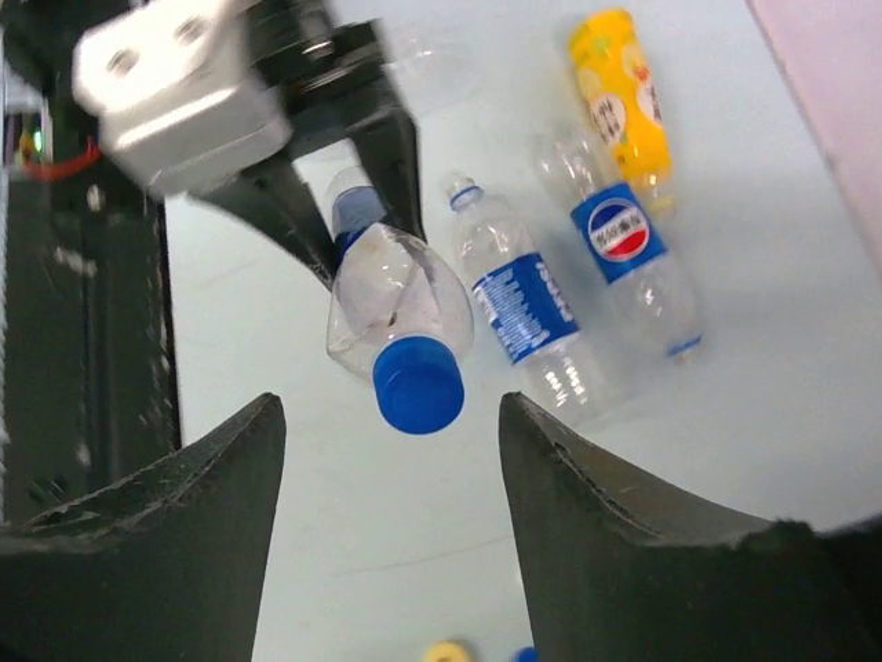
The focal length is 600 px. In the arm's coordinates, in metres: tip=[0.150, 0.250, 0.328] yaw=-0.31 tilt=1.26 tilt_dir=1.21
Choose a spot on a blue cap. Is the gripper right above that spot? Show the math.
Blue cap: at (418, 382)
Where the gripper would land: (328, 511)
Gap right in the image ~ 0.015 m
Gap up in the image ~ 0.018 m
Image right, in the arm's axes = (cos(yaw), sin(yaw)) = (cos(-0.31), sin(-0.31)) = (0.952, -0.305)
Image up, in the arm's axes = (-sin(yaw), cos(yaw)) = (0.305, 0.952)
Move = gap right * image right + gap up * image up = 0.015 * (0.952, -0.305) + 0.018 * (0.305, 0.952) = (0.020, 0.013) m
Target = tip + move = (0.150, 0.250) + (0.020, 0.013) = (0.170, 0.263) m
Length of the move = sqrt(0.020**2 + 0.013**2) = 0.024 m
Lined up (within 0.02 m)? 0.024 >= 0.02, so no
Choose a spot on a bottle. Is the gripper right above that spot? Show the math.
Bottle: at (401, 311)
Where the gripper would land: (328, 511)
Gap right in the image ~ 0.014 m
Gap up in the image ~ 0.053 m
Image right, in the arm's axes = (cos(yaw), sin(yaw)) = (cos(-0.31), sin(-0.31)) = (0.952, -0.305)
Image up, in the arm's axes = (-sin(yaw), cos(yaw)) = (0.305, 0.952)
Move = gap right * image right + gap up * image up = 0.014 * (0.952, -0.305) + 0.053 * (0.305, 0.952) = (0.029, 0.046) m
Target = tip + move = (0.150, 0.250) + (0.029, 0.046) = (0.179, 0.296) m
Length of the move = sqrt(0.029**2 + 0.046**2) = 0.054 m
Lined up (within 0.02 m)? 0.054 >= 0.02, so no
